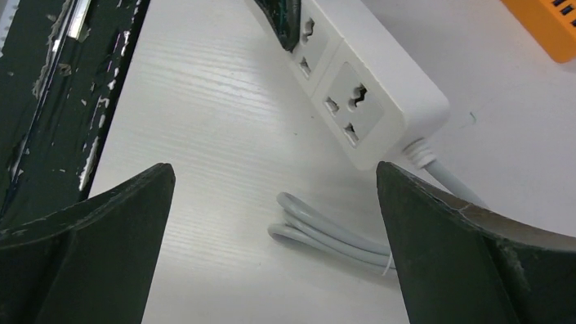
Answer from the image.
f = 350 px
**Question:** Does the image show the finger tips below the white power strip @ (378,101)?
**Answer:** Yes

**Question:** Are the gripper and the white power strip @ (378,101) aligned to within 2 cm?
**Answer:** No

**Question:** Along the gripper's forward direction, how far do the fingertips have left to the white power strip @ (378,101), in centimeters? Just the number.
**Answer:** 3.2

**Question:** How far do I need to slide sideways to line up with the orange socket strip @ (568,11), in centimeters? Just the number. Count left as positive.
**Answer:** -23.7

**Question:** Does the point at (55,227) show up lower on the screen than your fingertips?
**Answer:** Yes

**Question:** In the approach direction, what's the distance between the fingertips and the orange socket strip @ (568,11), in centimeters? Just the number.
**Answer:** 17.1

